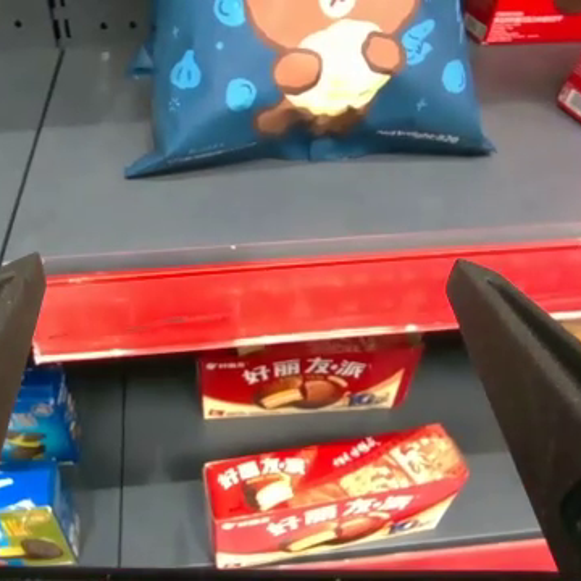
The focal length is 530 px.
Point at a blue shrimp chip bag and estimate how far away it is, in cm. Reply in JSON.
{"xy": [299, 79], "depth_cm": 27.9}
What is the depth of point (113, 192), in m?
0.293
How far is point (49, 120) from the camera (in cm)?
36.1
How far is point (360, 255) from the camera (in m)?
0.253
